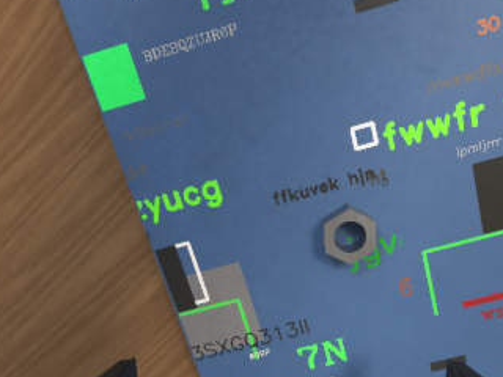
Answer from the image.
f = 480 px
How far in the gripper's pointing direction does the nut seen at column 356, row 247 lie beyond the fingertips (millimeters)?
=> Estimated 39 mm.
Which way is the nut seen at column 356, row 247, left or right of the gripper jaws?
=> The answer is right.
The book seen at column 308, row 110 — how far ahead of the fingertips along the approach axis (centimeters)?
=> Something like 4.4 cm.
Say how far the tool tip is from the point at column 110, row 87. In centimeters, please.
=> Estimated at 10.0 cm.
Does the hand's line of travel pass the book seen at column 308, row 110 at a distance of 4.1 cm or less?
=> Nope.
